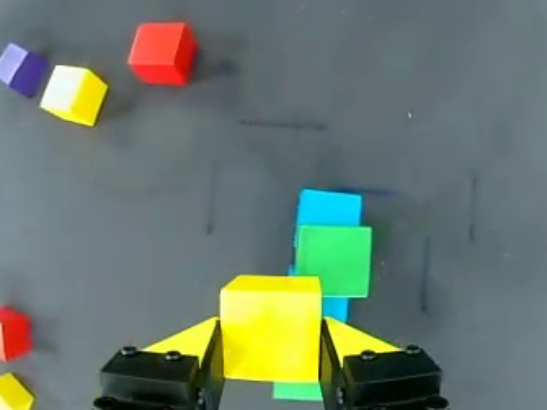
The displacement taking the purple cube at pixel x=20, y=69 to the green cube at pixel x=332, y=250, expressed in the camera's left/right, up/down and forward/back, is 20.7 cm right, 11.3 cm down and 4.3 cm back.
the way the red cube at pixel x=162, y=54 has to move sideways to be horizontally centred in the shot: right.
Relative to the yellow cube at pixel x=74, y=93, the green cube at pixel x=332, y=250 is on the right in the image.
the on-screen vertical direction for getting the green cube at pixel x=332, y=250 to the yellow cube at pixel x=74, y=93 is up
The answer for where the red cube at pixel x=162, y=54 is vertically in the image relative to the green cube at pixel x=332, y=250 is up.
